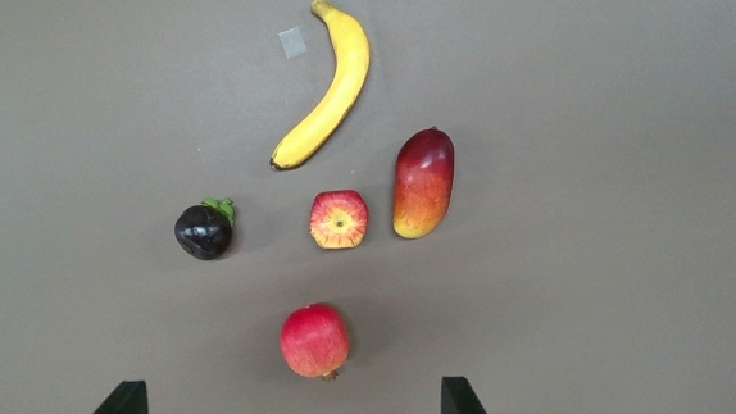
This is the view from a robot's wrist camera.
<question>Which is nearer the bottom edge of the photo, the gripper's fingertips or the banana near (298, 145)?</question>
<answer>The gripper's fingertips are nearer the bottom of the photo than the banana near (298, 145).</answer>
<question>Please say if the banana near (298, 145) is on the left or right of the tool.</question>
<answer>Left.</answer>
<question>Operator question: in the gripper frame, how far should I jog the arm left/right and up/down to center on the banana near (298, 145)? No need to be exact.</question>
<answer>Left 1 inch; up 4 inches.</answer>
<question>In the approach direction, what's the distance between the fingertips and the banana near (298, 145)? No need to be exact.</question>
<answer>15 inches.</answer>
